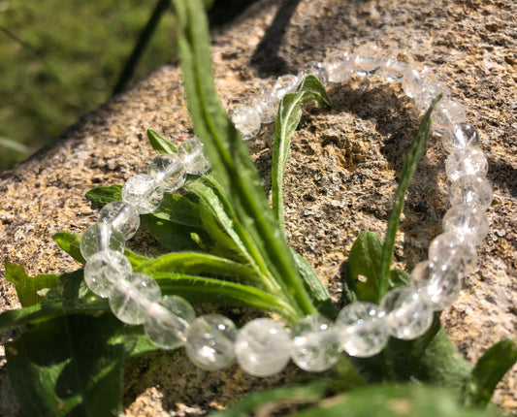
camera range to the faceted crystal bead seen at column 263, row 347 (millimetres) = 130
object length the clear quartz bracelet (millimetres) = 62
